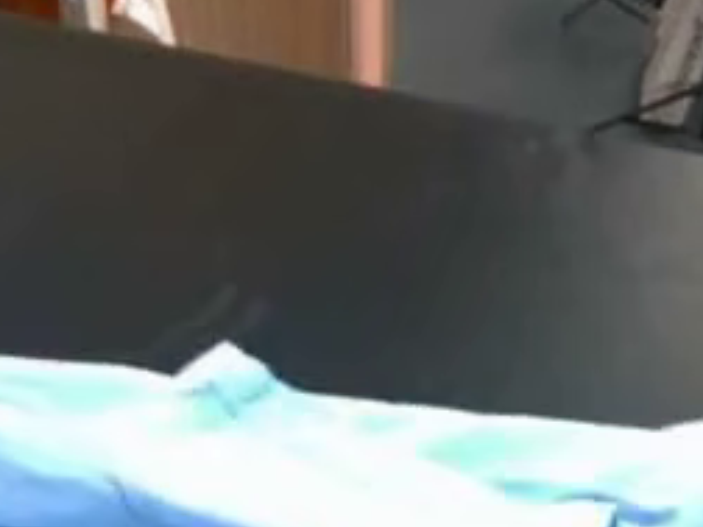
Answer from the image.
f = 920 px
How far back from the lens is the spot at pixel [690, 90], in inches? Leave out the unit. 87.4
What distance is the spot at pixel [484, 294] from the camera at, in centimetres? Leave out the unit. 40.1
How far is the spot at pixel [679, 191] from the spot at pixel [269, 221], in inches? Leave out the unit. 8.6
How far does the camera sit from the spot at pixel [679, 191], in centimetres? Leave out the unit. 48.4
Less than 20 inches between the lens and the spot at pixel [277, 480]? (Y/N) Y
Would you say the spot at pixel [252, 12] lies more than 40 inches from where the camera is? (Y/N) Y
